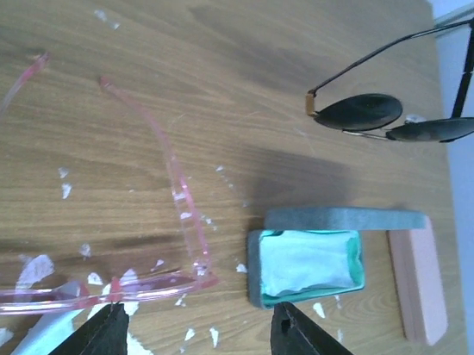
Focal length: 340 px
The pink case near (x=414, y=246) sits 420 mm from the gripper's fingertips.
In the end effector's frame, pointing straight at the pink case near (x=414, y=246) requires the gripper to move down.
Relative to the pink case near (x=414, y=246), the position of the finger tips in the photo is lower.
